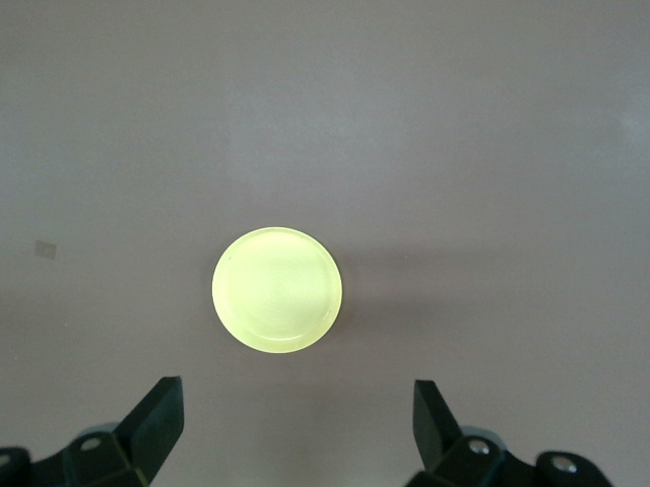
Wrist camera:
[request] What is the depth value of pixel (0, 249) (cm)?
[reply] 57.6 centimetres
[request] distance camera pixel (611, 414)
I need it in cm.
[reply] 59.5 centimetres
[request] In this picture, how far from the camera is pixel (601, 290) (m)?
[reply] 0.572 metres
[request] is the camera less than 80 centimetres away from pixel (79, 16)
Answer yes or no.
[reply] Yes
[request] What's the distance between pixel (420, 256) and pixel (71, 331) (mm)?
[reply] 537 millimetres
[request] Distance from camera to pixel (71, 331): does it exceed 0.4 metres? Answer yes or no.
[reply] Yes
